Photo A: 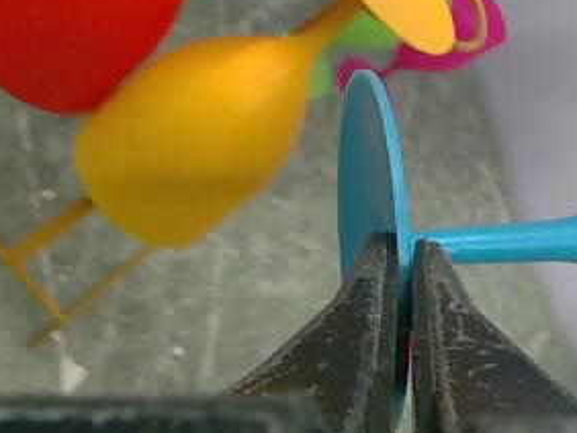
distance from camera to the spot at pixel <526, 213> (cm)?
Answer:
100.5 centimeters
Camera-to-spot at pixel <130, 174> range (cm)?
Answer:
36.8 centimeters
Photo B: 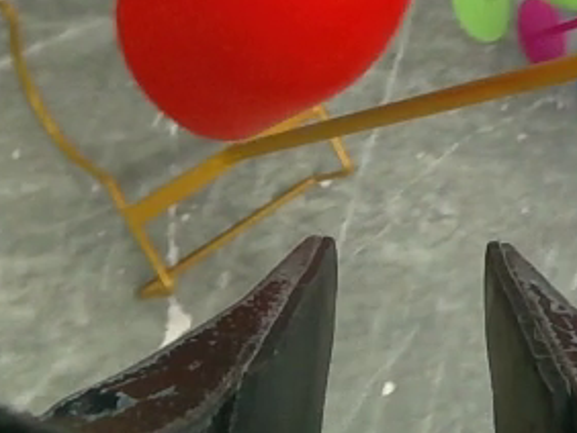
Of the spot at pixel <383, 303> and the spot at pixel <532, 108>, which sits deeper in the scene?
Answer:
The spot at pixel <532, 108>
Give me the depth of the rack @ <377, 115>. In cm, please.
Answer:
37.5 centimeters
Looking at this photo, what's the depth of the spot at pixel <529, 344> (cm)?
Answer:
9.4 centimeters
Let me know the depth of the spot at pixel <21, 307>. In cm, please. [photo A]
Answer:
53.9 centimeters
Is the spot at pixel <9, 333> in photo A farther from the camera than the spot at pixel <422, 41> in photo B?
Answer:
Nope
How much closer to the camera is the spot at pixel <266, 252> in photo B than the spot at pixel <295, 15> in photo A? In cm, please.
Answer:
28.5 centimeters
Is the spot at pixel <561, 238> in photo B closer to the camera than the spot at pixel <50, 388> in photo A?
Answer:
Nope
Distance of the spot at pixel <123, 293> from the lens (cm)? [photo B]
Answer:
48.9 centimeters
